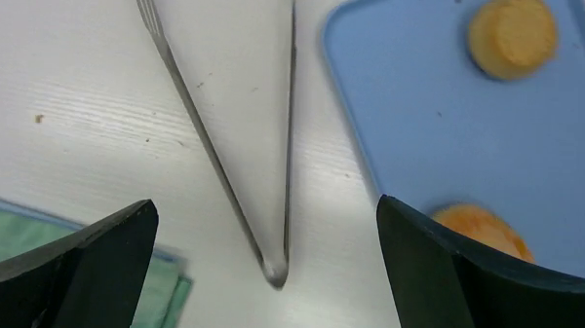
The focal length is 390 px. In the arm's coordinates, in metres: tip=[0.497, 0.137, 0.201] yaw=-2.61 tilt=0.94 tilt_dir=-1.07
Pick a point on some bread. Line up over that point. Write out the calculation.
Bread: at (513, 29)
Spot straight below the gripper: (265, 194)
Error right in the picture ≈ 0.180 m
Error up in the picture ≈ 0.118 m
Picture right, in the arm's axes = (cos(yaw), sin(yaw)) = (cos(-2.61), sin(-2.61)) = (-0.862, -0.507)
Picture up, in the arm's axes = (-sin(yaw), cos(yaw)) = (0.507, -0.862)
Move = error right · picture right + error up · picture up = 0.180 · (-0.862, -0.507) + 0.118 · (0.507, -0.862) = (-0.095, -0.193) m
Goal = tip + move = (0.497, 0.137) + (-0.095, -0.193) = (0.402, -0.056) m
Length of the move = √((-0.095)² + (-0.193)²) = 0.215 m
Lined up before moving (within 0.02 m)? 0.215 ≥ 0.02, so no
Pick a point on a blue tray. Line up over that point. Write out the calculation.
Blue tray: at (448, 134)
Spot straight below the gripper: (265, 194)
Error right in the picture ≈ 0.150 m
Error up in the picture ≈ 0.048 m
Picture right, in the arm's axes = (cos(yaw), sin(yaw)) = (cos(-2.61), sin(-2.61)) = (-0.862, -0.507)
Picture up, in the arm's axes = (-sin(yaw), cos(yaw)) = (0.507, -0.862)
Move = error right · picture right + error up · picture up = 0.150 · (-0.862, -0.507) + 0.048 · (0.507, -0.862) = (-0.105, -0.117) m
Goal = tip + move = (0.497, 0.137) + (-0.105, -0.117) = (0.392, 0.020) m
Length of the move = √((-0.105)² + (-0.117)²) = 0.157 m
Lined up before moving (within 0.02 m)? 0.157 ≥ 0.02, so no
